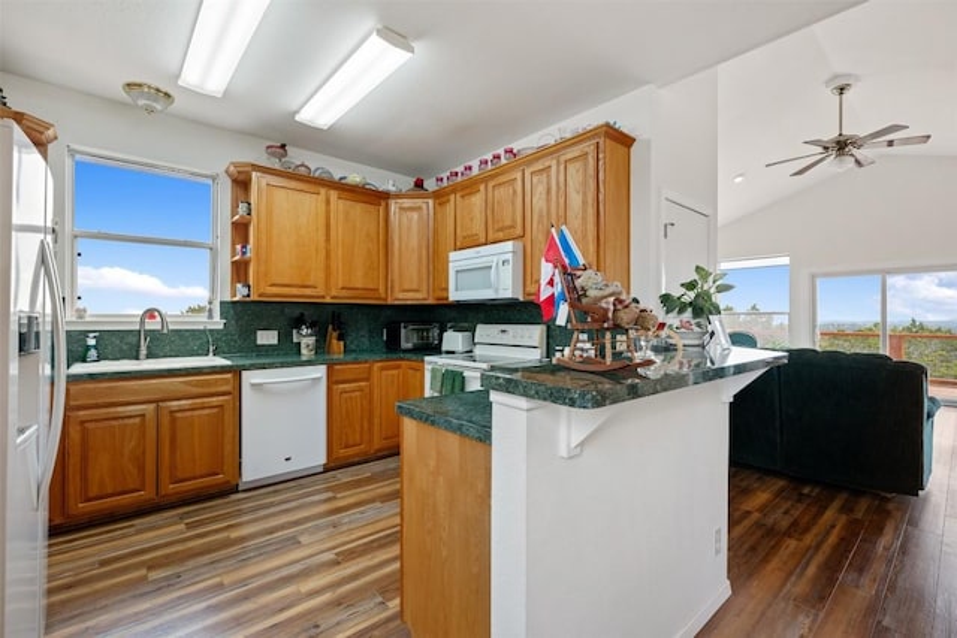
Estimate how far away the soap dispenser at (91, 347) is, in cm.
281.8
